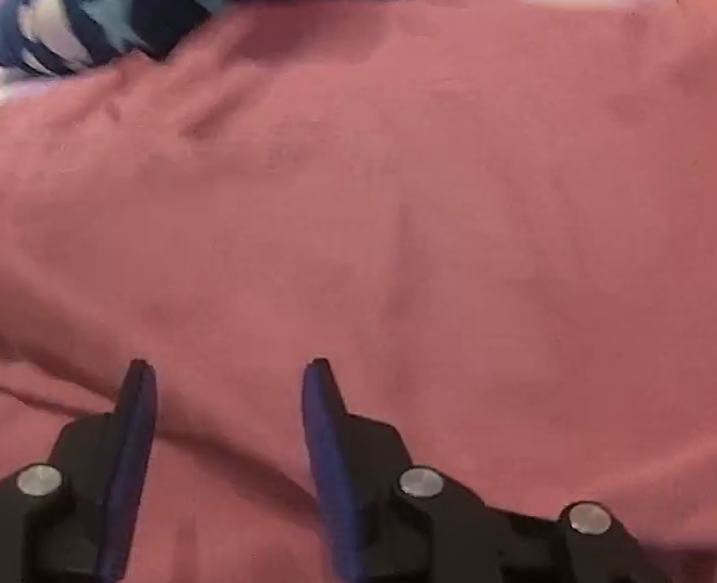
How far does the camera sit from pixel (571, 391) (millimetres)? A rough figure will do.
132 mm

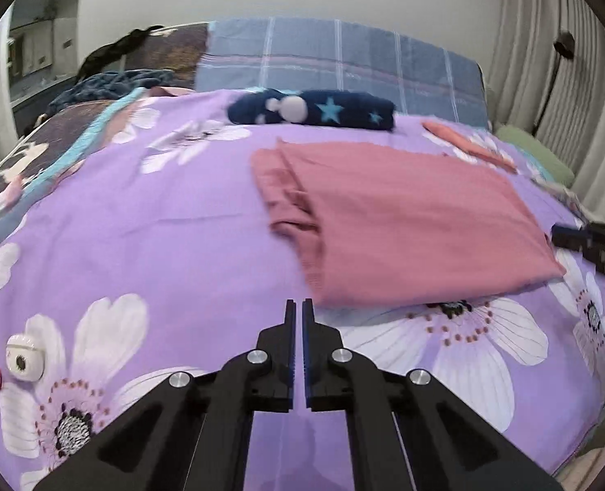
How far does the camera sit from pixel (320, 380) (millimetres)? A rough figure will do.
71 mm

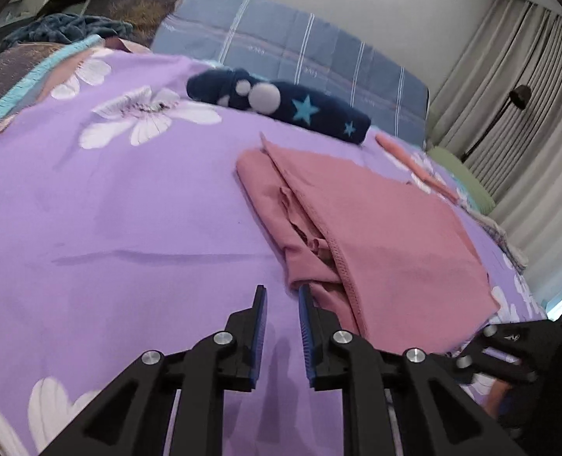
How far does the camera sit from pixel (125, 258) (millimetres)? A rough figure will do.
129 mm

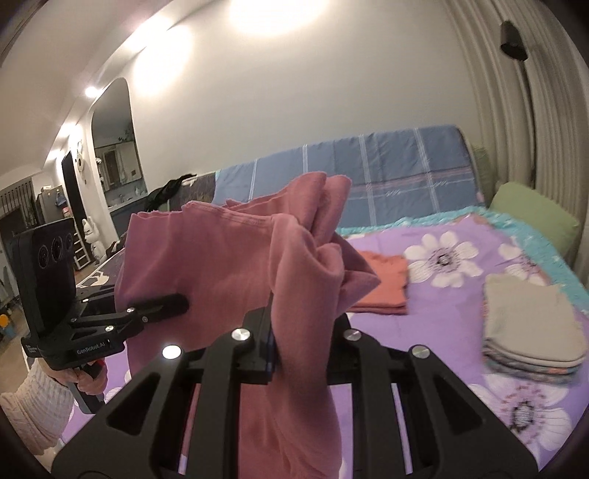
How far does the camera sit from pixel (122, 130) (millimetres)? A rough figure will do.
2855 mm

